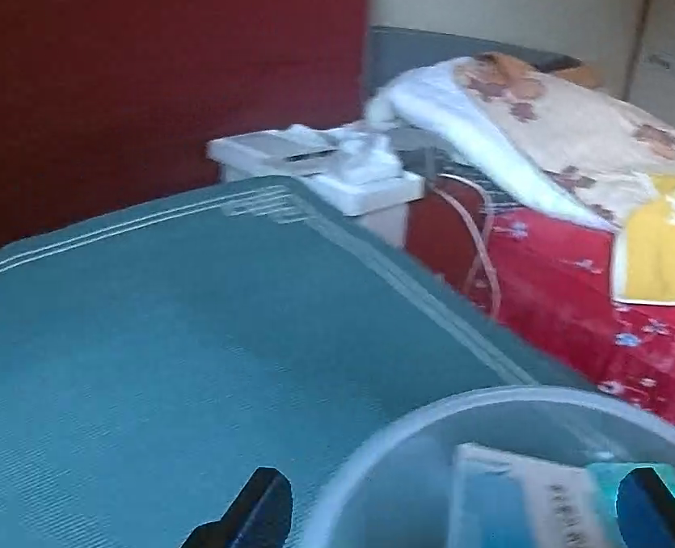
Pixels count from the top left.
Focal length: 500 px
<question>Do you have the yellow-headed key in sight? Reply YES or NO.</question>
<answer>NO</answer>
